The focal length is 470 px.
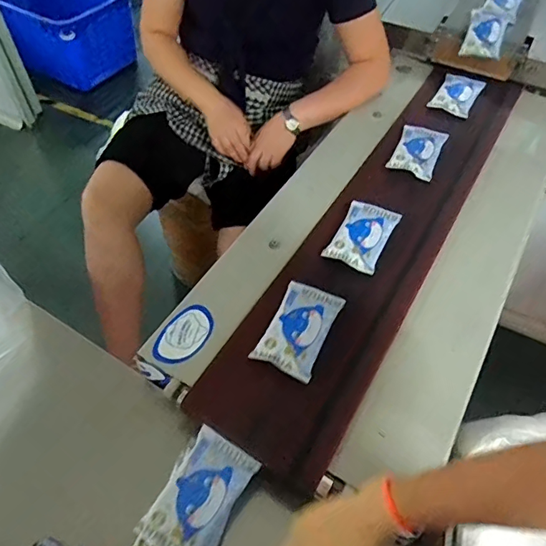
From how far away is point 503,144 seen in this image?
4.045ft

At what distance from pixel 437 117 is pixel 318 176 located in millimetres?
347

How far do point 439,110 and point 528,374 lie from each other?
1036 mm

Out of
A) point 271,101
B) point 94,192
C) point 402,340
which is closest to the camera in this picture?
point 402,340

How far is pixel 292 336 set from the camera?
65.8cm

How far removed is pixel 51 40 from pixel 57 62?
9.2 cm

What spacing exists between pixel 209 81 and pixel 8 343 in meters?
0.690

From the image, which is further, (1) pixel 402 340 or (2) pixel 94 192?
(2) pixel 94 192

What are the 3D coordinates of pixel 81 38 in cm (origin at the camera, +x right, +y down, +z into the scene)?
(-84.2, -103.0, 208.0)

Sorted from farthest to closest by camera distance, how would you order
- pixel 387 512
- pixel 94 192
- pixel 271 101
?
pixel 271 101
pixel 94 192
pixel 387 512

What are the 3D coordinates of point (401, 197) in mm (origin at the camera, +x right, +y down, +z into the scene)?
(239, -141, 884)

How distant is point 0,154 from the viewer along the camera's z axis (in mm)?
2078

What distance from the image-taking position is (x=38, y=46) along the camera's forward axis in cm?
209.4

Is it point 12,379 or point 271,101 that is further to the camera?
point 271,101

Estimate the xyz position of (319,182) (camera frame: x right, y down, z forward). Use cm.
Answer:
(8.5, -16.6, 87.2)

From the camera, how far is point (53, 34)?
206.9 cm

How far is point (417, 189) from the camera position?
35.22 inches

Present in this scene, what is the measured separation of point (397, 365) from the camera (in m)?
0.658

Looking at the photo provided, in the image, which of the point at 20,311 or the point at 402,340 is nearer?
the point at 402,340

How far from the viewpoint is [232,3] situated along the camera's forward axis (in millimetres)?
979

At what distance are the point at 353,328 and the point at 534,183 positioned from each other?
85.5cm

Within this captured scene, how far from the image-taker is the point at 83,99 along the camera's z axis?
88.07 inches

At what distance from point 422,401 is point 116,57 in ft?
6.907
